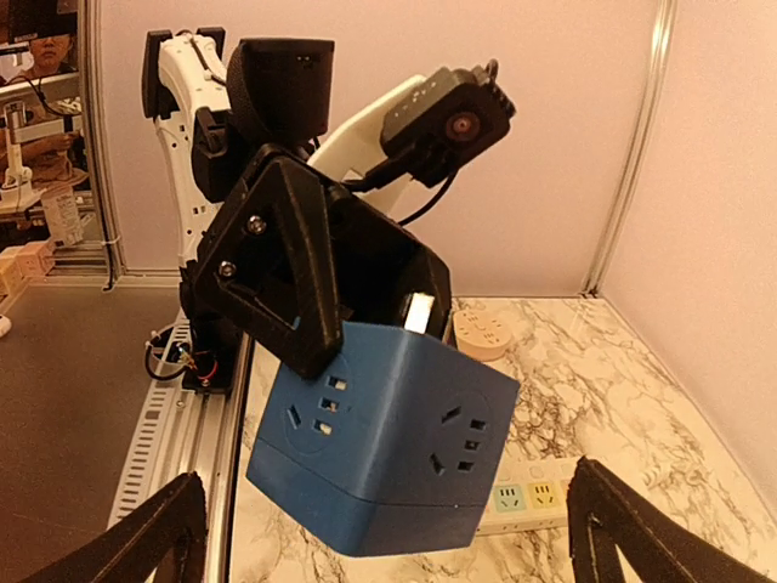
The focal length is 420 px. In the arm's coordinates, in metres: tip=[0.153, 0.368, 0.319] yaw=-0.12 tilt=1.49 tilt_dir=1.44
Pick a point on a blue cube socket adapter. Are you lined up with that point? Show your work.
Blue cube socket adapter: pixel (379, 452)
Where the gripper would land, going straight down: (383, 501)
Gap right in the picture ≈ -0.002 m
Gap up in the picture ≈ 0.007 m
Picture right, in the arm's axes = (cos(yaw), sin(yaw)) = (cos(-0.12), sin(-0.12)) = (0.993, -0.120)
Picture up, in the arm's axes = (-sin(yaw), cos(yaw)) = (0.120, 0.993)
Move = gap right × picture right + gap up × picture up = -0.002 × (0.993, -0.120) + 0.007 × (0.120, 0.993) = (-0.001, 0.007) m
Goal = tip + move = (0.153, 0.368) + (-0.001, 0.007) = (0.152, 0.375) m
Distance to move = √((-0.001)² + 0.007²) = 0.007 m
Lined up (within 0.02 m)? 0.007 < 0.02, so yes
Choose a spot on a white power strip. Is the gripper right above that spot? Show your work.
White power strip: pixel (527, 501)
Where the gripper would land, going straight down: (383, 501)
Gap right in the picture ≈ 0.189 m
Gap up in the picture ≈ 0.162 m
Picture right, in the arm's axes = (cos(yaw), sin(yaw)) = (cos(-0.12), sin(-0.12)) = (0.993, -0.120)
Picture up, in the arm's axes = (-sin(yaw), cos(yaw)) = (0.120, 0.993)
Move = gap right × picture right + gap up × picture up = 0.189 × (0.993, -0.120) + 0.162 × (0.120, 0.993) = (0.207, 0.138) m
Goal = tip + move = (0.153, 0.368) + (0.207, 0.138) = (0.360, 0.506) m
Distance to move = √(0.207² + 0.138²) = 0.249 m
Lined up (within 0.02 m)? 0.249 ≥ 0.02, so no
